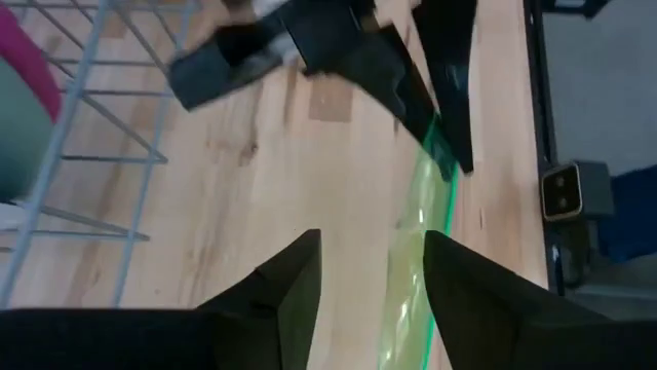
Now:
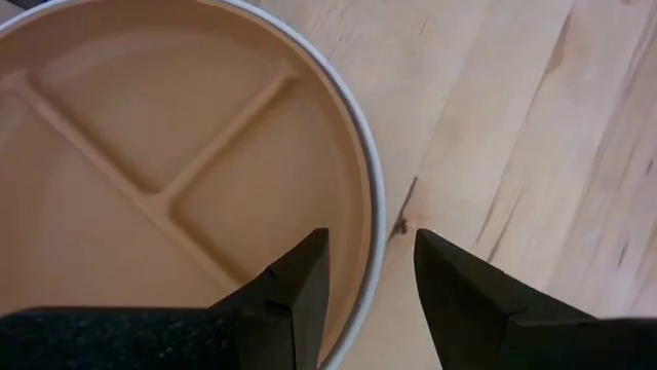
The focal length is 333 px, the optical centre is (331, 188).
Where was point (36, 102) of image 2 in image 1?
out of view
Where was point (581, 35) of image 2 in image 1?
[401, 264]
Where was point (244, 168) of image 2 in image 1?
out of view
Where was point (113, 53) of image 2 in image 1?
out of view
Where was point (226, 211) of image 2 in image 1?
out of view
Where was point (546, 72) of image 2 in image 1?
[387, 298]
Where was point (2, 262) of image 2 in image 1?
out of view
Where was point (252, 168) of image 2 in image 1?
out of view
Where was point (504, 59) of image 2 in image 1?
[358, 300]
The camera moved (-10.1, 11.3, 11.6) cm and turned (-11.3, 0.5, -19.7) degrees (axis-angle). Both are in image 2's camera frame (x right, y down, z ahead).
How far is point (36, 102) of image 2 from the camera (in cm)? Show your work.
In image 1: out of view, so can't triangulate
Depth by eye ≈ 14.8 cm
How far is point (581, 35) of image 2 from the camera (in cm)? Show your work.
In image 1: (401, 264)
Lens distortion: small
Without the rotation = (401, 264) rotated by (11.3, -0.5, 19.7) degrees = (378, 216)
Shift in x = 378 - 581 = -203 px
Pixels from centre = 378 - 331 = 47 px
Depth = (focal length × move right - pixels from centre × move ahead) / shift = (333 × (-10.1) - 47 × 11.6) / (-203) = (-3363.3 - 545.2) / (-203) = -3908.5 / (-203) = 19.3 cm
